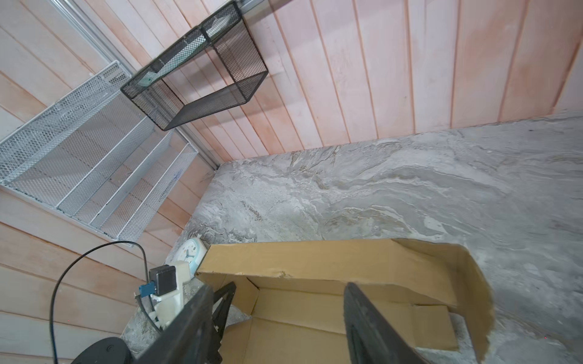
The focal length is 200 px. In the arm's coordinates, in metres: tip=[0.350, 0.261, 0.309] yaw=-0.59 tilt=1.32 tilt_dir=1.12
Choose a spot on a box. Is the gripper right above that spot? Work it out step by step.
Box: pixel (420, 279)
Spot straight below the gripper: below the picture
Gap right in the picture ≈ 0.073 m
Gap up in the picture ≈ 0.040 m
Picture right, in the arm's axes = (cos(yaw), sin(yaw)) = (cos(-0.59), sin(-0.59)) = (0.831, -0.556)
Picture up, in the arm's axes = (-sin(yaw), cos(yaw)) = (0.556, 0.831)
Move = gap right × picture right + gap up × picture up = 0.073 × (0.831, -0.556) + 0.040 × (0.556, 0.831) = (0.083, -0.007) m
Goal = tip + move = (0.350, 0.261) + (0.083, -0.007) = (0.433, 0.254) m
Distance to move = √(0.083² + (-0.007)²) = 0.083 m
Lined up (within 0.02 m)? 0.083 ≥ 0.02, so no
